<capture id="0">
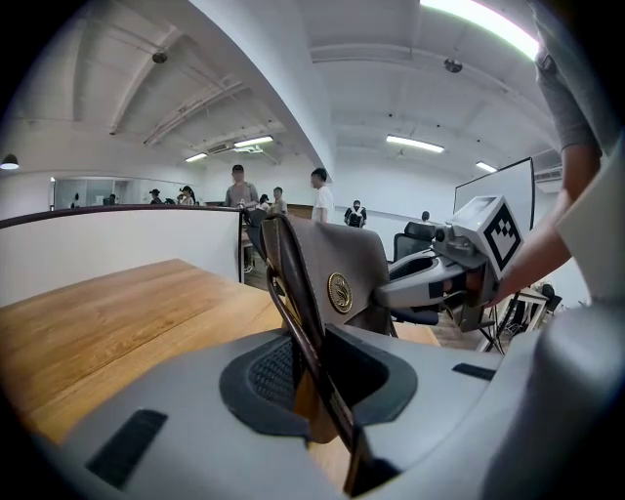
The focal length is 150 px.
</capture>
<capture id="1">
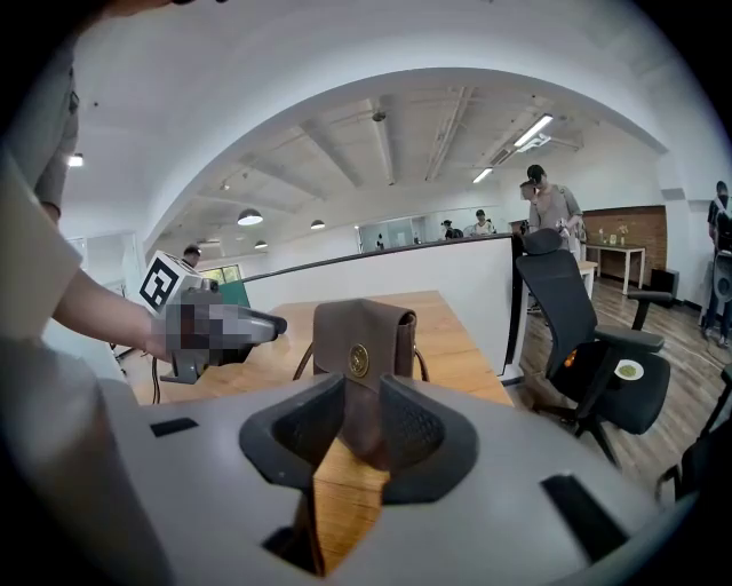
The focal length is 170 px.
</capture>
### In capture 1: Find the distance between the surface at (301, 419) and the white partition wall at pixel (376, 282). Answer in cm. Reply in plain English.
A straight line from the surface at (301, 419) to the white partition wall at pixel (376, 282) would be 93.2 centimeters long.

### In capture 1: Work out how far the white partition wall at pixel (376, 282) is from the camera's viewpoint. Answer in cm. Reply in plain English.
The z-distance from the camera to the white partition wall at pixel (376, 282) is 98.5 centimeters.

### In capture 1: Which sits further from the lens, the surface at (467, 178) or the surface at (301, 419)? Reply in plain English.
Of the surface at (301, 419) and the surface at (467, 178), the camera is farther from the surface at (467, 178).

